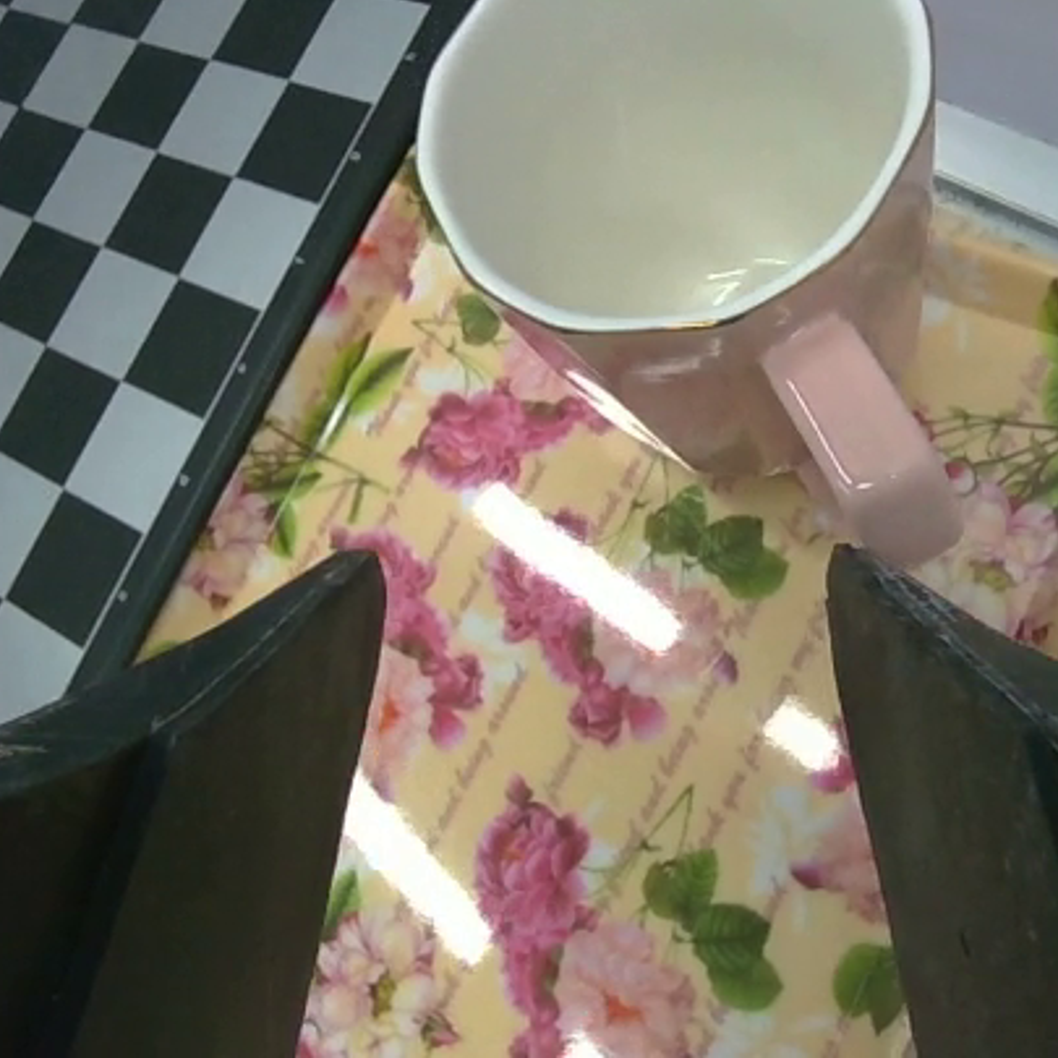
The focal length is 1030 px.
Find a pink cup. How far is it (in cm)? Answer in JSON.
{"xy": [677, 116], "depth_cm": 19.4}
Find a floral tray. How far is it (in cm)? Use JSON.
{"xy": [607, 855], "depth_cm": 23.7}
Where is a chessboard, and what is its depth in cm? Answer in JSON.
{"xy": [92, 171], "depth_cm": 33.6}
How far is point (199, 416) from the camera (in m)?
0.292
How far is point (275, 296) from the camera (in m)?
0.297
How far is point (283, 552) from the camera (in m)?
0.291
